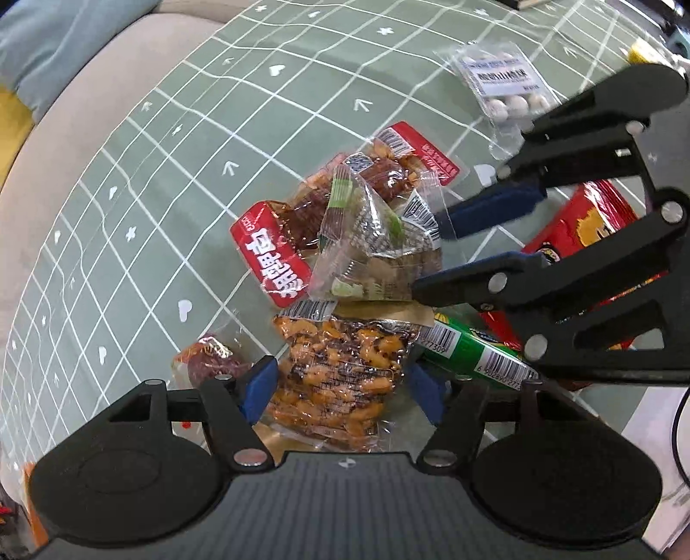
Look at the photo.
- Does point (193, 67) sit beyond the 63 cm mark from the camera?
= no
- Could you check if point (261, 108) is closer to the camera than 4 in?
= no
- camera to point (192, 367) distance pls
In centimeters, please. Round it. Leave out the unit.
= 15
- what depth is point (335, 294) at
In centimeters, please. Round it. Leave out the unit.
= 14
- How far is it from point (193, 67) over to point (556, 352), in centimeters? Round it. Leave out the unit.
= 40
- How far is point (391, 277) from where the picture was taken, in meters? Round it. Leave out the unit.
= 0.13
